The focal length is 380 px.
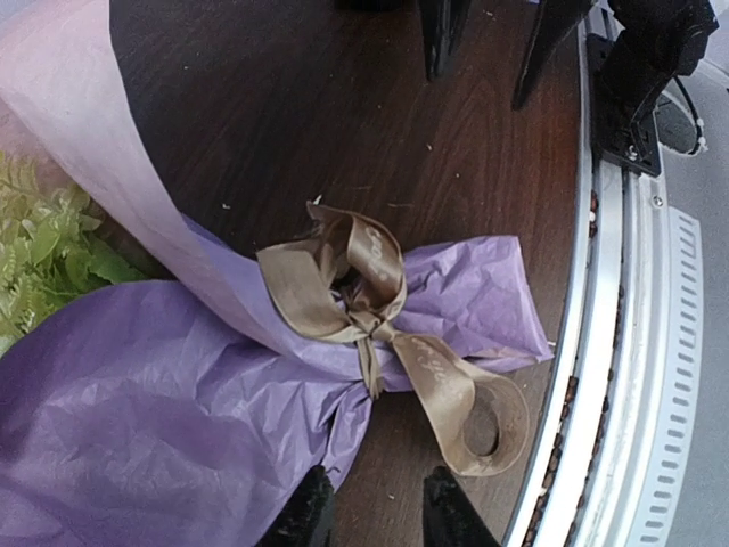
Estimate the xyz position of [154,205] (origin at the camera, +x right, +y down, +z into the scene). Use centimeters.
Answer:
(-7.4, -2.7, 11.3)

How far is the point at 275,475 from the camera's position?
0.15 m

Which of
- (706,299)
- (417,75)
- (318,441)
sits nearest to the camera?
(318,441)

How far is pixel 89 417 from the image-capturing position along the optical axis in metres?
0.11

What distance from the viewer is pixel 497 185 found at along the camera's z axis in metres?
0.27

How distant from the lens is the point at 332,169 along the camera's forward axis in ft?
0.89

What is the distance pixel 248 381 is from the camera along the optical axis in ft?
0.55

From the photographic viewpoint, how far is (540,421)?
212 millimetres

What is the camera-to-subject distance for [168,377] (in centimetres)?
14.3

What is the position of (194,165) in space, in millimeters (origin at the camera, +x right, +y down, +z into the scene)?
(-145, -96, 276)

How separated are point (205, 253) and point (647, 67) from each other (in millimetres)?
353

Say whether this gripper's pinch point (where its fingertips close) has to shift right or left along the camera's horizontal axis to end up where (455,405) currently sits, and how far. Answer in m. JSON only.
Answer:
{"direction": "right", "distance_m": 0.036}

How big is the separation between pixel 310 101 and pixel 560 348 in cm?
27.1

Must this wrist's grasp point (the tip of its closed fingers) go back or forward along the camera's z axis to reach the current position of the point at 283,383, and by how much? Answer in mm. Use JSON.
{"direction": "forward", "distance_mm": 76}

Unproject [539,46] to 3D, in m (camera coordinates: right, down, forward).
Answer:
(0.062, -0.089, 0.115)

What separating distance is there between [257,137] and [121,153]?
0.19 metres

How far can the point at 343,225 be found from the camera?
0.19 metres

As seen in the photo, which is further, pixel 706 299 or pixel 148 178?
pixel 706 299

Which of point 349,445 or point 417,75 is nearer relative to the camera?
point 349,445

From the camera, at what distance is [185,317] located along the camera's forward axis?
15.4 centimetres

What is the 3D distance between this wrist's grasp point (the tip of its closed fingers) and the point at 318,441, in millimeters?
86

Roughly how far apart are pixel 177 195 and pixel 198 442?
0.666 feet

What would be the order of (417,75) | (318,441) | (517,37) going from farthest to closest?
(517,37)
(417,75)
(318,441)

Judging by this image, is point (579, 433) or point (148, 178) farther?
point (579, 433)

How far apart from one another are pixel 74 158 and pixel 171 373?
0.09m

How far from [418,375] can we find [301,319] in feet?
0.20

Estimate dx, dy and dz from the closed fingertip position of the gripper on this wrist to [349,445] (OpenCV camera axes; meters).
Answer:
(-0.014, 0.027, 0.088)
